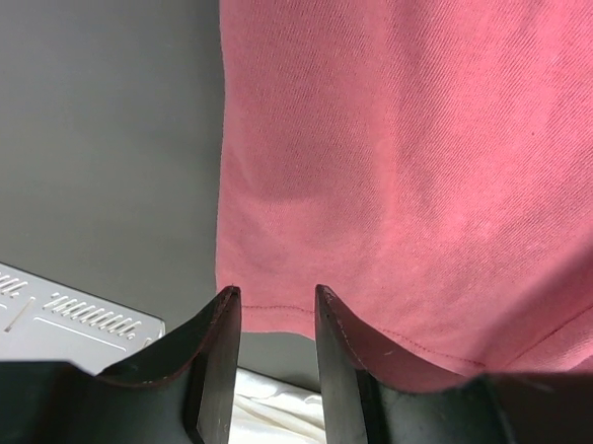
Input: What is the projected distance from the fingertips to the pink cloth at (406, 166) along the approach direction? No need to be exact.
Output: roughly 2 cm
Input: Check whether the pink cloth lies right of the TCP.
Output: yes
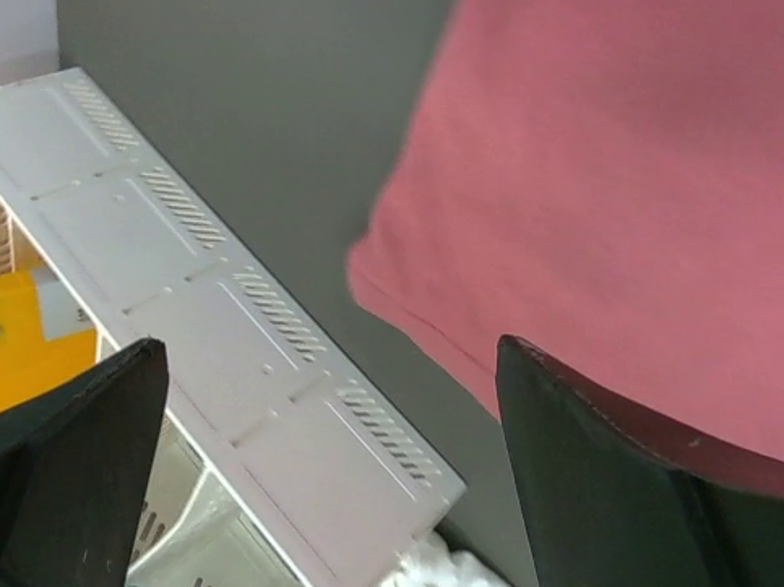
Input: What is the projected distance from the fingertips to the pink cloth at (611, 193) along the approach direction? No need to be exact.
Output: roughly 6 cm
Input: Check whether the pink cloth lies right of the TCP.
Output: yes
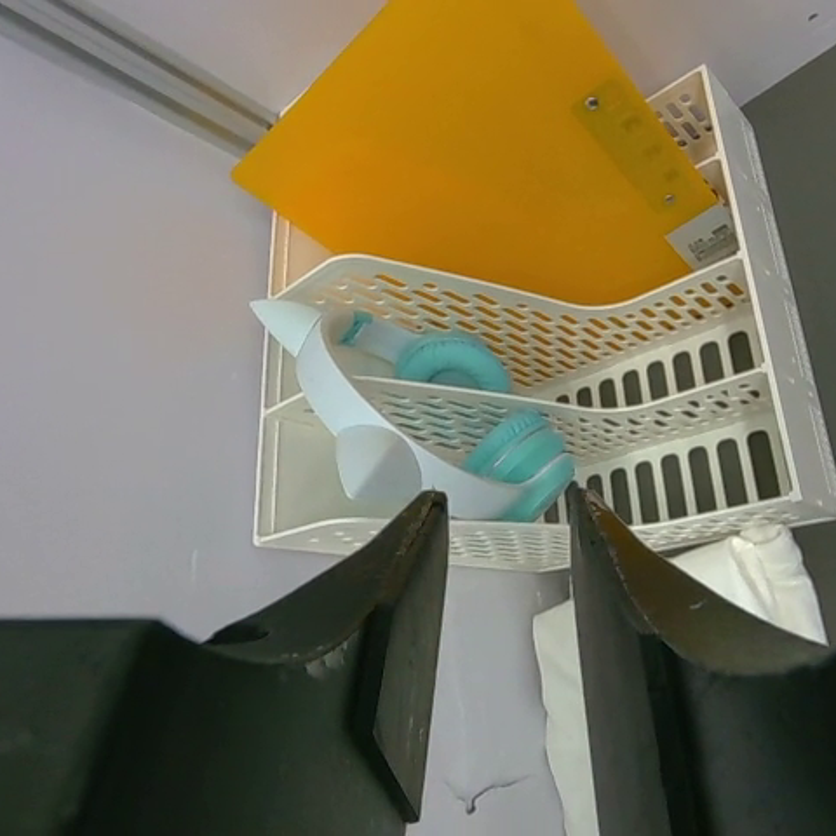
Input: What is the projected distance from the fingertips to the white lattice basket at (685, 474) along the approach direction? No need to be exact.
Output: roughly 22 cm
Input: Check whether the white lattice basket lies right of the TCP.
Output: yes
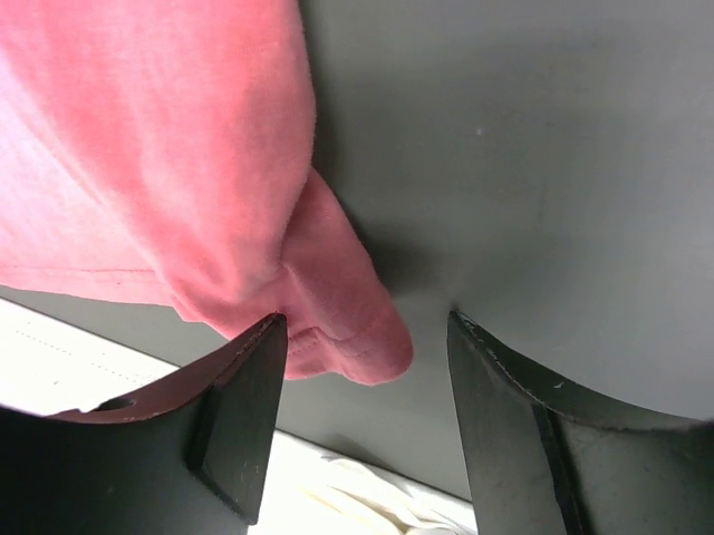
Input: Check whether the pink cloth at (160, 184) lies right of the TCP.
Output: no
